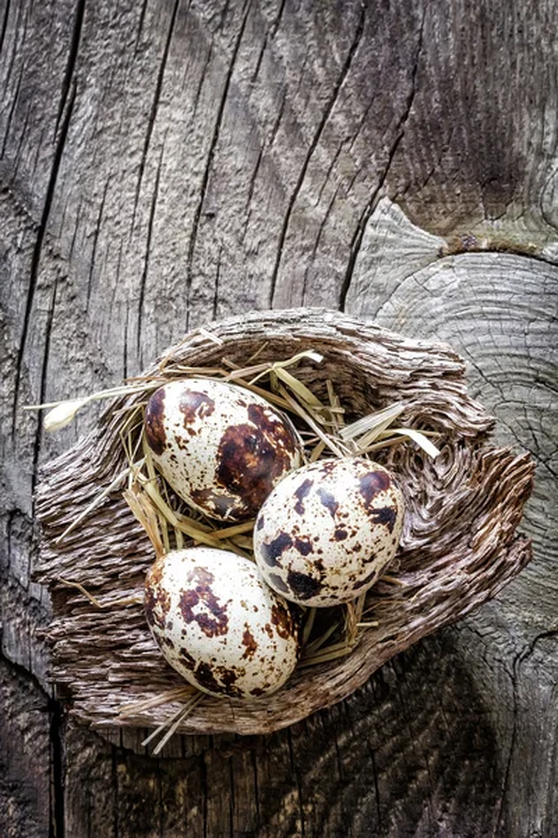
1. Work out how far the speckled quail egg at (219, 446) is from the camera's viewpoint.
32.0 centimeters
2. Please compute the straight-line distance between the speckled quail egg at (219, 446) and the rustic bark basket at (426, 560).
4.7 centimeters
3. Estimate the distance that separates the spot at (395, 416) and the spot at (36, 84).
11.7 centimeters
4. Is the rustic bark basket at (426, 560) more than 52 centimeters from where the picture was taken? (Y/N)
N
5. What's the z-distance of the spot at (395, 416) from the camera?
32.3 centimeters
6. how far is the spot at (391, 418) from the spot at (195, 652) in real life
6.0 centimeters
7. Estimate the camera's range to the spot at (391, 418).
32.4 centimeters
